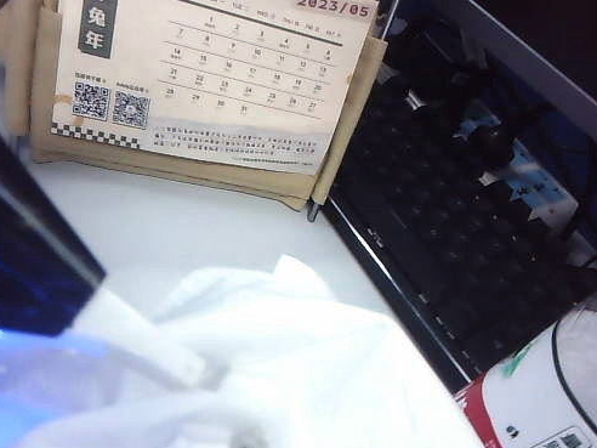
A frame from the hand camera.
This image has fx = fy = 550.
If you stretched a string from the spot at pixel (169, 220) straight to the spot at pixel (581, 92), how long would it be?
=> 239 mm
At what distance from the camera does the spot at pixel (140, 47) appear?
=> 293 mm
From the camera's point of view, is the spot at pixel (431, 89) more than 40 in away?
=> no
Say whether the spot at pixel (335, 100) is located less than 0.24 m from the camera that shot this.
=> no
